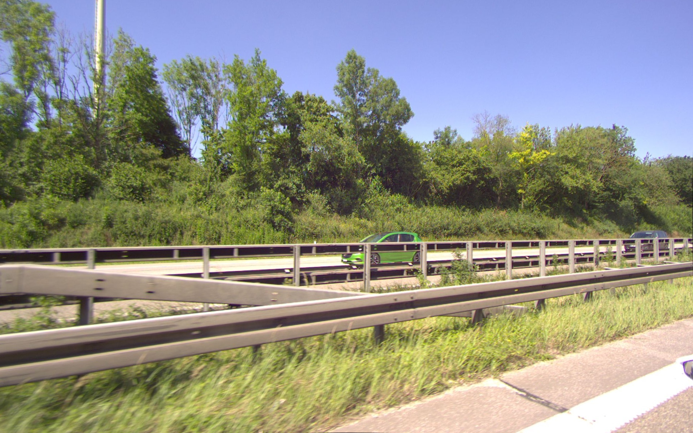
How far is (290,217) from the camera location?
93.5 feet

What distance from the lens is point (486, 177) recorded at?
143 feet

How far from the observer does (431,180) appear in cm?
4117

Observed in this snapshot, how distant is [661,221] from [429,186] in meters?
53.7

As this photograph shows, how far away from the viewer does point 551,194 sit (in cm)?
5304

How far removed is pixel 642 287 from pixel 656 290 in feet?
0.99

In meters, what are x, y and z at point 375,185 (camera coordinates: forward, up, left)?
(36.86, 3.36, -2.77)

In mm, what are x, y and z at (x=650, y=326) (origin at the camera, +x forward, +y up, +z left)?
(5063, -1473, -4297)

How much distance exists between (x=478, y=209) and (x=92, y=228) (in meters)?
37.0

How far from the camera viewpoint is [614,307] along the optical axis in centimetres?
517

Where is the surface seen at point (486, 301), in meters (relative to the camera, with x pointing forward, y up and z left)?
(4.39, -0.98, -1.70)

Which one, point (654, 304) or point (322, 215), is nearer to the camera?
point (654, 304)

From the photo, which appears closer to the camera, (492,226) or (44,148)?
(44,148)

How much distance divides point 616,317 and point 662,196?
7543 cm

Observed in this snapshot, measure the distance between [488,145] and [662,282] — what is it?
41.5m

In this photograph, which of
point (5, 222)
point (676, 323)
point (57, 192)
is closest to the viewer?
point (676, 323)

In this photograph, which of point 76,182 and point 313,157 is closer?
point 76,182

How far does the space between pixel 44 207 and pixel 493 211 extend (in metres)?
41.9

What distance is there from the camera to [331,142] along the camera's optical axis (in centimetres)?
3083

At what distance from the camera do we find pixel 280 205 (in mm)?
27390

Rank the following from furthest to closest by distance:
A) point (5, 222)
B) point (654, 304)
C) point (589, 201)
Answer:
point (589, 201) → point (5, 222) → point (654, 304)

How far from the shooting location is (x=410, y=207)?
1451 inches

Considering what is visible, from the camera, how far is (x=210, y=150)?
32.4m
